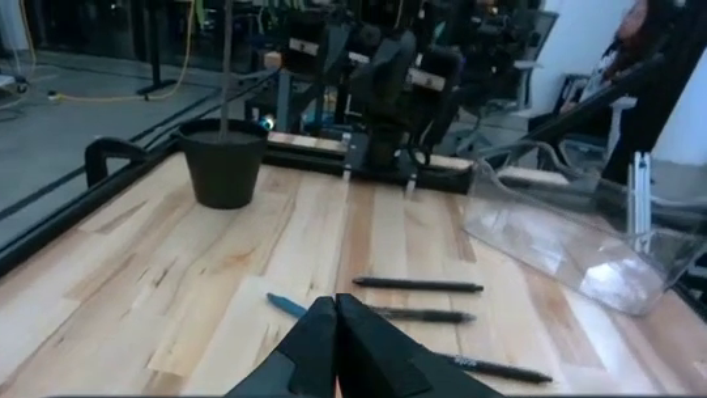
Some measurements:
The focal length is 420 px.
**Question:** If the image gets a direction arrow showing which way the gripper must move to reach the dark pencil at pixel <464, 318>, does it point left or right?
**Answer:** Right.

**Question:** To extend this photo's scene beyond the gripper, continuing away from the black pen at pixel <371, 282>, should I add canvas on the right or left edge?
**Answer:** Left.

